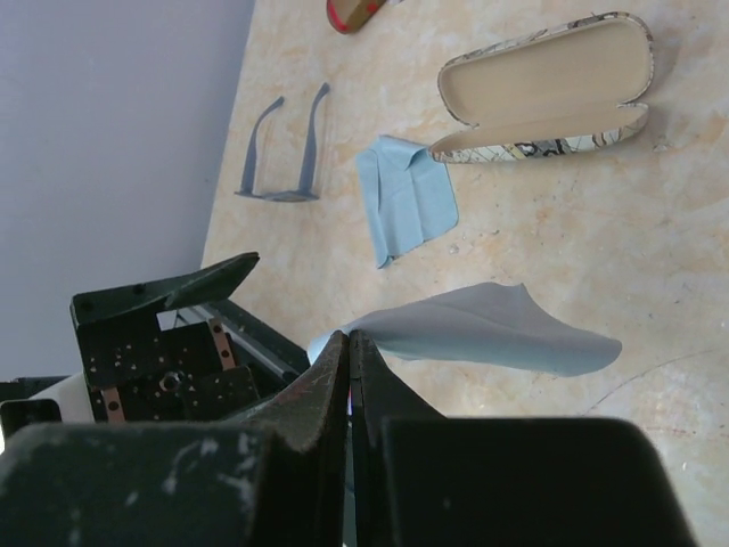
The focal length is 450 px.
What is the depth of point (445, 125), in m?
0.42
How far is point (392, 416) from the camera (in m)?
0.08
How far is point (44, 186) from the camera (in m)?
0.65
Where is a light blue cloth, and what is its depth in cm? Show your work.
Pixel: (406, 188)
Endpoints: (397, 139), (418, 245)
Apparent span = √((418 - 397)² + (245 - 139)²) = 108 px
Actual span ≈ 11.1 cm
Depth = focal length · actual span / apparent span = 450 · 11.1 / 108 = 46.2 cm
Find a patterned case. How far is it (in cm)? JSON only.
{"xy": [575, 143], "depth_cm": 27.9}
